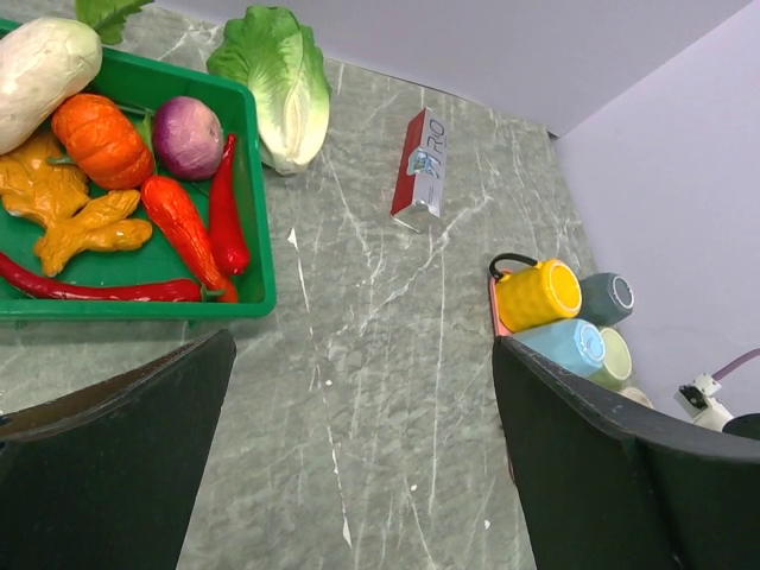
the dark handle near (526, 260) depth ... 646 mm
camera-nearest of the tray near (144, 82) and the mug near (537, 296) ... The tray
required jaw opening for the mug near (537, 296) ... 105 mm
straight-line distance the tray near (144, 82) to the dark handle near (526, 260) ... 500 mm
